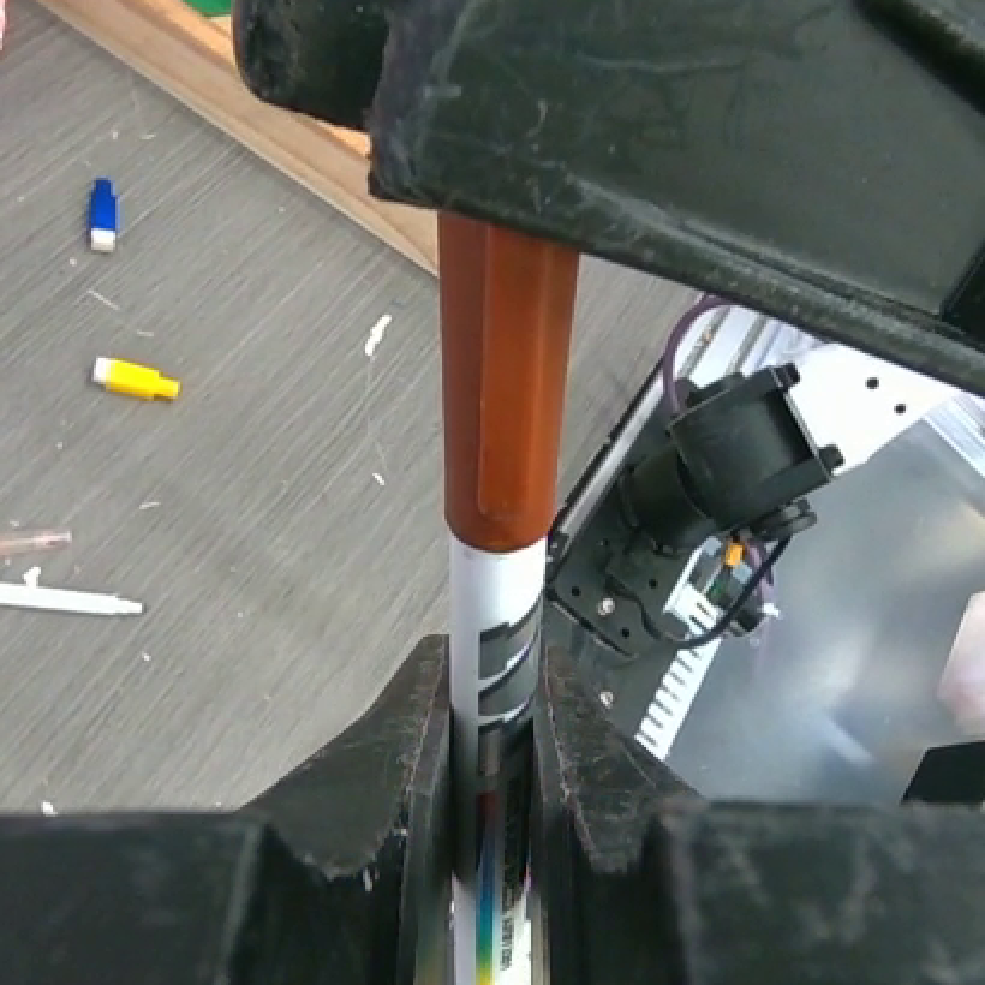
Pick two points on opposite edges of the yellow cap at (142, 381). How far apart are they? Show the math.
Physical size: about 4.1 cm
Opposite edges: (95, 370), (179, 391)
Size in pixels = sqrt((179 - 95)^2 + (391 - 370)^2) = 87 px
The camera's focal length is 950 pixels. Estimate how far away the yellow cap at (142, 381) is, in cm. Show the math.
Depth = focal length * physical size / size in pixels = 950 * 4.1 / 87 = 44.8 cm
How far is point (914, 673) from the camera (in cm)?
68.0
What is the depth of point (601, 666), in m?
0.560
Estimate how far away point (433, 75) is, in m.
0.057
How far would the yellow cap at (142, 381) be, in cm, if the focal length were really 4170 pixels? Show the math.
Depth = focal length * physical size / size in pixels = 4170 * 4.1 / 87 = 196.5 cm
